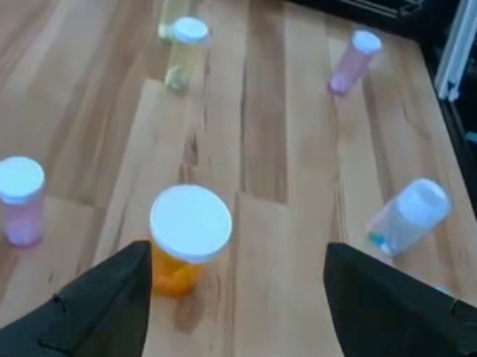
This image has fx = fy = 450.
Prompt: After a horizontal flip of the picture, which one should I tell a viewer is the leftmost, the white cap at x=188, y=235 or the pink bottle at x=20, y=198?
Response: the white cap

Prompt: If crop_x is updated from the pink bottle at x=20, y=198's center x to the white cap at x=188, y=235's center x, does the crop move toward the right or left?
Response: right

